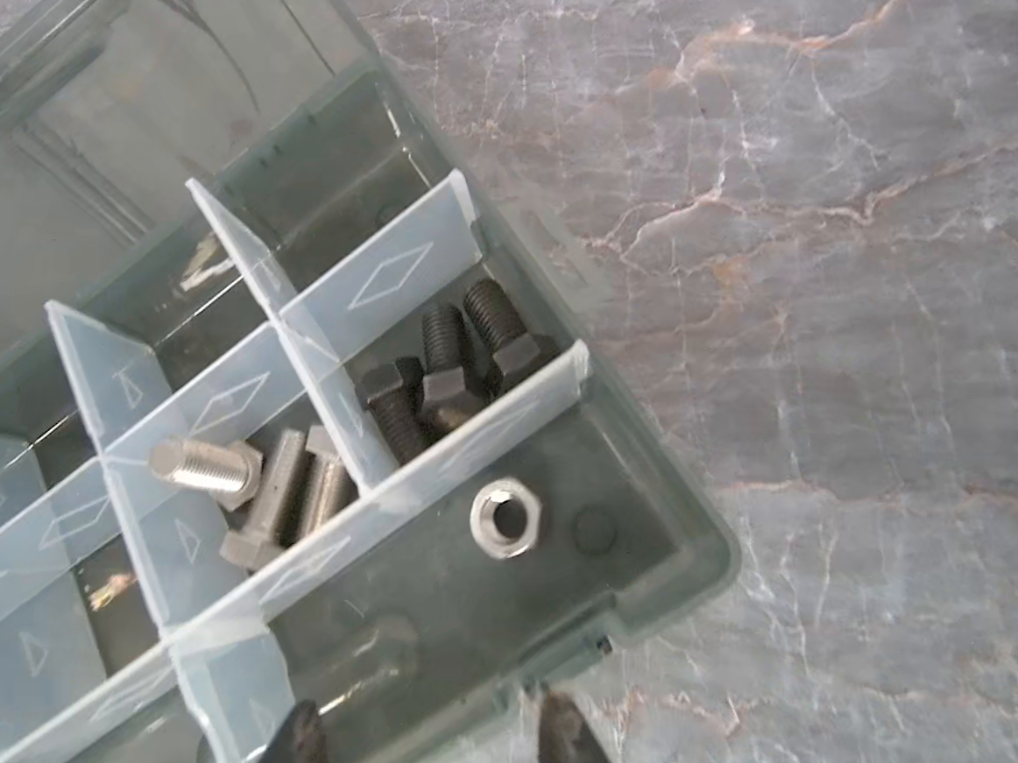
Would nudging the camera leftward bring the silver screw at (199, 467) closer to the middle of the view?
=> yes
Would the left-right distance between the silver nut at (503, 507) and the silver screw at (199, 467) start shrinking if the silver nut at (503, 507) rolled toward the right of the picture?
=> no
